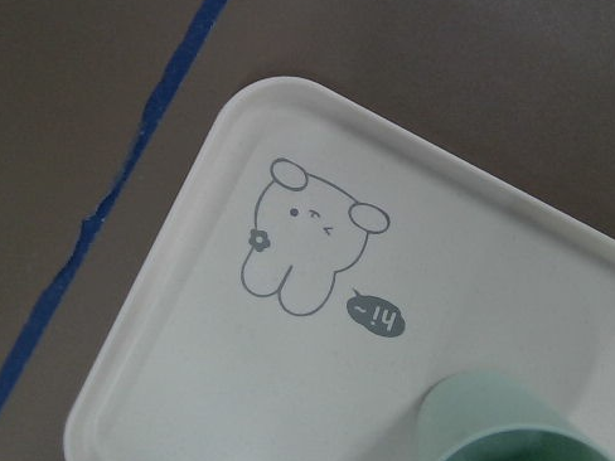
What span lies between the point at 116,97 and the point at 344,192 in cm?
11.5

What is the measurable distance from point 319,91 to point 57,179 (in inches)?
5.19

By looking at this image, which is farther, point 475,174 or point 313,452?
point 313,452

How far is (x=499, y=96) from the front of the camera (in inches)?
9.96

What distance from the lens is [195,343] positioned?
0.908 feet

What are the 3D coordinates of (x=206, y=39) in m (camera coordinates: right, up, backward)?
(-0.046, 0.087, -0.263)

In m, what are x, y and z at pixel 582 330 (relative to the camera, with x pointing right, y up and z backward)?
(0.122, -0.044, -0.257)

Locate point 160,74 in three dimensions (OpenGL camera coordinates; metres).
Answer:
(-0.068, 0.072, -0.267)

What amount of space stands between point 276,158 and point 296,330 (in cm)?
8.0

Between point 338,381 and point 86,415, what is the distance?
12.2cm

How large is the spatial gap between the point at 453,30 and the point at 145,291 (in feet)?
0.601

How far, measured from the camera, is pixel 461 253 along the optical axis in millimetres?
259

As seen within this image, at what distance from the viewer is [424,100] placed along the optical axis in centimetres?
25.6

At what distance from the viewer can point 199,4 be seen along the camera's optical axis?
261 mm

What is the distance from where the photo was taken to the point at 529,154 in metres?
0.255

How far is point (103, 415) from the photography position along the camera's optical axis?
11.23 inches

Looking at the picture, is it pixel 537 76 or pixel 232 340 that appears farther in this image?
pixel 232 340

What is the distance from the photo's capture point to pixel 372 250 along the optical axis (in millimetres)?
263

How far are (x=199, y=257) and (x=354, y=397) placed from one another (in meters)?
0.096

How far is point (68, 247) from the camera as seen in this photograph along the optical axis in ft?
0.922
